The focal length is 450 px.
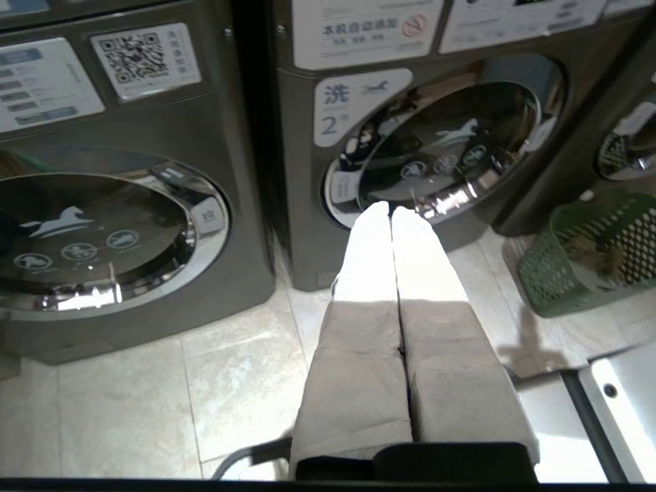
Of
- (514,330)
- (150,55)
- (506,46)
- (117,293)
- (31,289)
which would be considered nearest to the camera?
(150,55)

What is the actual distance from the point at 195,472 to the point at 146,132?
914mm

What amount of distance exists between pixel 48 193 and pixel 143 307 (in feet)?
1.55

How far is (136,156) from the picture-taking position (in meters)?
0.67

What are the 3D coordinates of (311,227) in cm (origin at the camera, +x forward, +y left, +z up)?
(105.1, 3.8, 4.3)

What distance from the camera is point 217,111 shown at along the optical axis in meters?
0.65

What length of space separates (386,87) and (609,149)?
2.528 feet

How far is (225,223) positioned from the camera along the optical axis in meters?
0.92

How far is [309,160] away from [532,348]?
3.283 ft

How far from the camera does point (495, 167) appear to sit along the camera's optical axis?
1.05 metres

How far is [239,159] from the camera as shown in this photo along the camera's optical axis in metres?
0.77

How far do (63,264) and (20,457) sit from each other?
683 mm

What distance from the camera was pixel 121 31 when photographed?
494 millimetres

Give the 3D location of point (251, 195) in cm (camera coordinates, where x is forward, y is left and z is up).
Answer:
(89.2, 15.1, 10.0)

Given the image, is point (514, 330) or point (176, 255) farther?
point (514, 330)

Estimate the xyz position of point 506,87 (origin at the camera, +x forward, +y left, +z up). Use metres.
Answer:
(0.811, -0.330, 0.294)

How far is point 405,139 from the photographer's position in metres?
0.85

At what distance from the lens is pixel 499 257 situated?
150.7 cm

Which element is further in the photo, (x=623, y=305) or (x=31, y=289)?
(x=623, y=305)

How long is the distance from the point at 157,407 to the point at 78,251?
0.61m

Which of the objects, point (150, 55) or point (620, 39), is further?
point (620, 39)

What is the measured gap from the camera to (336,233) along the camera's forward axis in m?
1.09

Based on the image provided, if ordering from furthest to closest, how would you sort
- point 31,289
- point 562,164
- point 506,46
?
point 562,164 > point 31,289 > point 506,46
